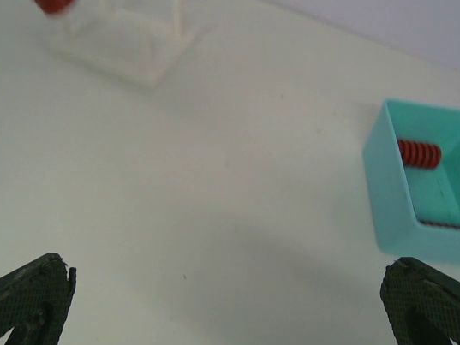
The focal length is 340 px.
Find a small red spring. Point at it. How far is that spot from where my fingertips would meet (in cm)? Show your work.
Where the fingertips would meet: at (224, 274), depth ≈ 9.6 cm
Small red spring: at (420, 154), depth ≈ 36.0 cm
Ahead = object depth - fingertip depth = 36.0 - 9.6 = 26.4 cm
Right of the fingertips ≈ 21.4 cm
Down from the fingertips ≈ -3.8 cm
Straight-line distance = sqrt(ahead^2 + right^2 + down^2) = sqrt(26.4^2 + 21.4^2 + (-3.8)^2) = 34.2 cm
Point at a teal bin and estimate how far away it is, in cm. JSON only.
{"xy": [391, 201], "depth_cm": 30.2}
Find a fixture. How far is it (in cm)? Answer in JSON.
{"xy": [128, 38], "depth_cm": 46.3}
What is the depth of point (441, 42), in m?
0.467
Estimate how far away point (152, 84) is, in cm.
41.5
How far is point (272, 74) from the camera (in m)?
0.460
